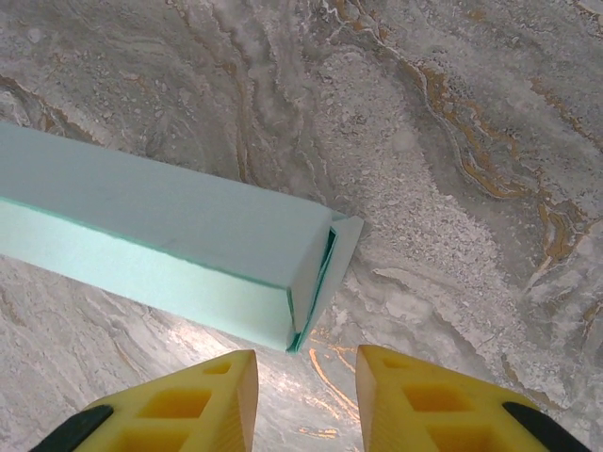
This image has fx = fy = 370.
How far from the camera would you say the point at (546, 330) is, in mm?
190
Estimate how far from the lens the point at (243, 17) is. In mm, please.
222
What's the depth to the point at (268, 406), in mm?
225
Need to know if the point at (414, 338) is further from the camera than the point at (23, 144).
yes
Would you say the point at (301, 396) lies more than 300mm from where the camera is?
no
Calculate the distance from the point at (546, 330) to the point at (268, 406). In mm, please.
163
What distance separates the point at (414, 338) from the point at (23, 144), in mm?
203
